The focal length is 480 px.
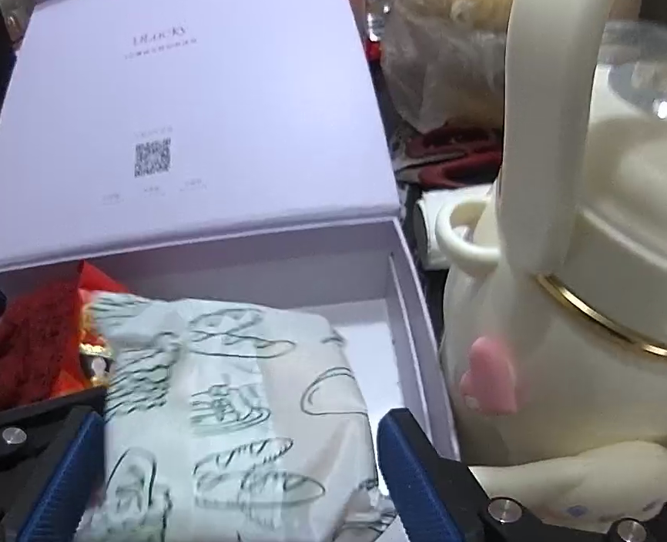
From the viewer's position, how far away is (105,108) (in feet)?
0.737

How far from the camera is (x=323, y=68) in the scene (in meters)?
0.226

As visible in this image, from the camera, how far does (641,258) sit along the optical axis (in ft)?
0.245

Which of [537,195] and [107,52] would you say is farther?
[107,52]

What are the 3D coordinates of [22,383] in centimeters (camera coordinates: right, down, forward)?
(-12.6, 4.7, 16.1)

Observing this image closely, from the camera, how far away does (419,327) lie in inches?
6.95

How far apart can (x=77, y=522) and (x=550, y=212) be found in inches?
4.44

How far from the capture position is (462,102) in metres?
0.324

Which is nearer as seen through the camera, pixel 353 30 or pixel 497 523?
pixel 497 523

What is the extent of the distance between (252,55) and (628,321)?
217mm

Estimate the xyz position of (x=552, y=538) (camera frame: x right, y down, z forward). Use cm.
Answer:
(4.6, 5.1, 7.6)

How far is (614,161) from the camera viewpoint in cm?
7.6

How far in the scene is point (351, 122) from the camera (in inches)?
8.50

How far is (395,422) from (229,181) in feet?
0.459

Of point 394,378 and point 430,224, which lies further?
point 430,224

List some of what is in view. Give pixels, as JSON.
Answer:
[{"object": "white bread-printed soft packet", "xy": [236, 423]}]

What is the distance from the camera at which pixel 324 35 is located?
0.234 metres

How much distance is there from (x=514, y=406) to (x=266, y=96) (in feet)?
0.595
